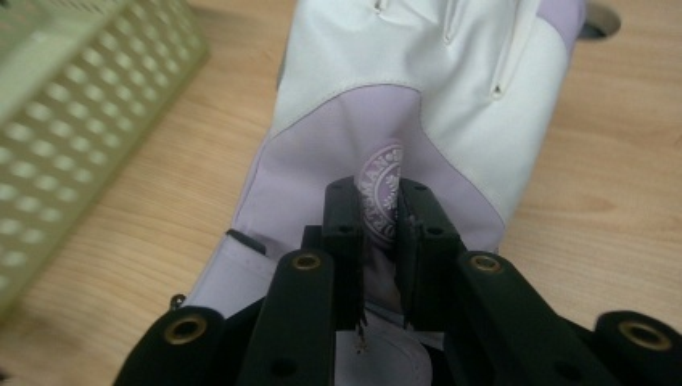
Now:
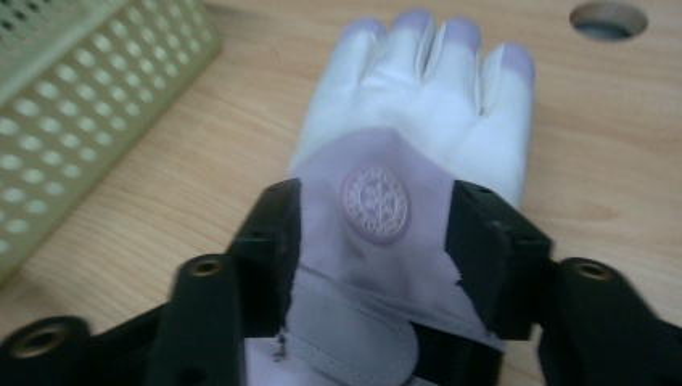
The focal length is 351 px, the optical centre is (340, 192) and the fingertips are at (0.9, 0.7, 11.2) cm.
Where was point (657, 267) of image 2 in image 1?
[652, 252]
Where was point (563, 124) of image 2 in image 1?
[557, 122]
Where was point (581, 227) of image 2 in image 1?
[583, 219]
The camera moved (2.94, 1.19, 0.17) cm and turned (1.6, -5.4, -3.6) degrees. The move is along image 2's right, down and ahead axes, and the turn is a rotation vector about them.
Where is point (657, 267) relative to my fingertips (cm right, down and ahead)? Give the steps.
Match in image 1: (652, 252)
Lens distortion: small
With the camera's turn undone = (652, 252) rotated by (-1.6, 5.4, 3.6) degrees = (714, 291)
Disparity in x = 714 − 657 = 57 px
Pixels from centre = 714 − 340 = 374 px
Depth = (focal length × move right − pixels from centre × move ahead) ÷ disparity = (351 × 2.94 − 374 × 0.17) ÷ 57 = (1031.94 − 63.58) ÷ 57 = 968.36 ÷ 57 = 17.0 cm
Right of the camera ≈ 15.5 cm
Down from the camera ≈ 3.7 cm
From the fingertips = (right, down, depth) − fingertips = (15.5, 3.7, 17.0) − (0.9, 0.7, 11.2) = (14.6, 3.0, 5.8) cm
Would the fingertips close on that exact spot? no
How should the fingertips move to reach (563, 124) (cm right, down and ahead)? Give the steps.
Match in image 1: (557, 122)
Lens distortion: small
With the camera's turn undone = (557, 122) rotated by (-1.6, 5.4, 3.6) degrees = (609, 143)
Disparity in x = 609 − 563 = 46 px
Pixels from centre = 609 − 340 = 269 px
Depth = (focal length × move right − pixels from centre × move ahead) ÷ disparity = (351 × 2.94 − 269 × 0.17) ÷ 46 = (1031.94 − 45.73) ÷ 46 = 986.21 ÷ 46 = 21.4 cm
Right of the camera ≈ 13.8 cm
Down from the camera ≈ -4.2 cm
From the fingertips = (right, down, depth) − fingertips = (13.8, -4.2, 21.4) − (0.9, 0.7, 11.2) = (12.9, -4.9, 10.2) cm
Would the fingertips close on that exact spot? no
